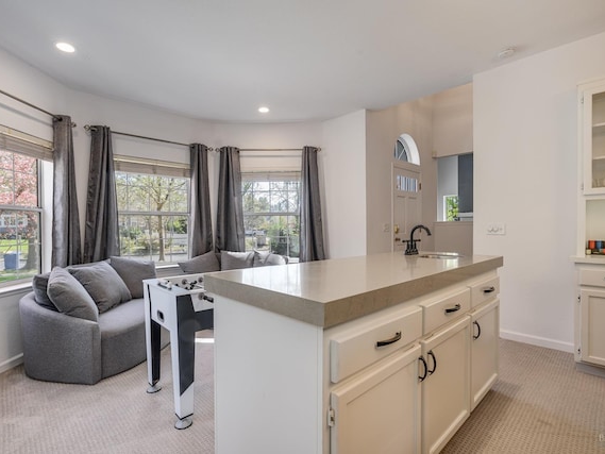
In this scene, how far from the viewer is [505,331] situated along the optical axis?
10.8ft

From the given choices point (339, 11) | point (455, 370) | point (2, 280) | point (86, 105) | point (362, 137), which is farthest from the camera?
point (362, 137)

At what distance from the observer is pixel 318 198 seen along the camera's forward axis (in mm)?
4737

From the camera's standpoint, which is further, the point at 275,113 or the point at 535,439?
the point at 275,113

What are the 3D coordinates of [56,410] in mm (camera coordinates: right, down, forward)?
(-1570, 1174, 2026)

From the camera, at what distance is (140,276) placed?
3.56 m

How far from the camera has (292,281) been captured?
4.07ft

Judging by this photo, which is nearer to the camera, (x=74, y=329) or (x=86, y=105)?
(x=74, y=329)

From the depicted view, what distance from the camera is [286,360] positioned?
3.40ft

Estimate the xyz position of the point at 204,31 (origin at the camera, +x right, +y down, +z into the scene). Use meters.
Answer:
(-0.76, -1.52, 2.49)

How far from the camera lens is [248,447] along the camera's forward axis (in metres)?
1.20

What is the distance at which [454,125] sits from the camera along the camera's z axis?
5.21m

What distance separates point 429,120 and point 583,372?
406 cm

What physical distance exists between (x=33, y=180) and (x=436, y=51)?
4.03m

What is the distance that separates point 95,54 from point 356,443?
346 centimetres

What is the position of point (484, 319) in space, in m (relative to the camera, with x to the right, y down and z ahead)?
(1.08, 0.55, 1.94)

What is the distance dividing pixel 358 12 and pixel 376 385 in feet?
7.91

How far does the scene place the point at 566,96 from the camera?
292cm

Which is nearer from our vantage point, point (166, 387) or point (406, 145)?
point (166, 387)

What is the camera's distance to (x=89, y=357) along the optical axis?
2.36m

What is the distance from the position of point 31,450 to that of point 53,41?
290 cm

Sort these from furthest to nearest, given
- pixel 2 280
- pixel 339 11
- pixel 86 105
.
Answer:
1. pixel 86 105
2. pixel 2 280
3. pixel 339 11

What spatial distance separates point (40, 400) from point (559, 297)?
13.8ft
